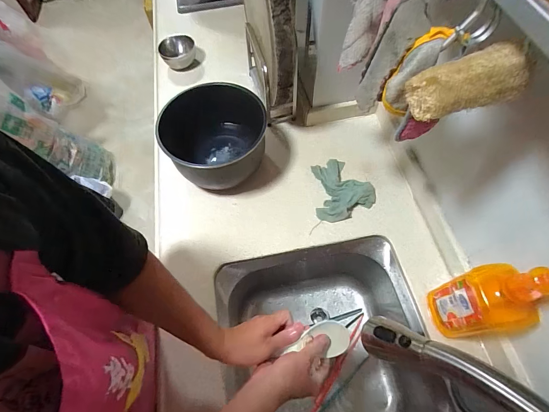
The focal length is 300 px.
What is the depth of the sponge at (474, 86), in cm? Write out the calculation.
Edge pixels: (407, 107), (528, 62)
Actual span ≈ 12.9 cm
Span in pixels = √((528 - 407)² + (107 - 62)²) = 129 px
Distance from the camera = focal length · actual span / span in pixels = 300 · 12.9 / 129 = 30.0 cm
